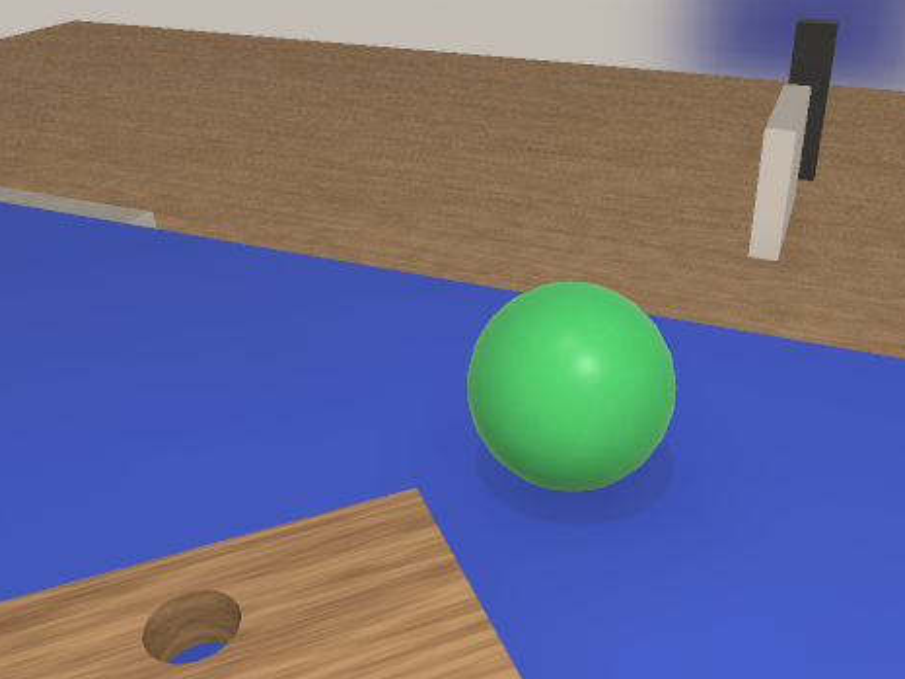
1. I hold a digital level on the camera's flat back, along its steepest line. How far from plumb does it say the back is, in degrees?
around 30 deg
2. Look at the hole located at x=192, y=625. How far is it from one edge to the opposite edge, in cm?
around 2.0 centimeters
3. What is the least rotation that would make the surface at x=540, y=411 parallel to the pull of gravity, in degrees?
around 17 deg
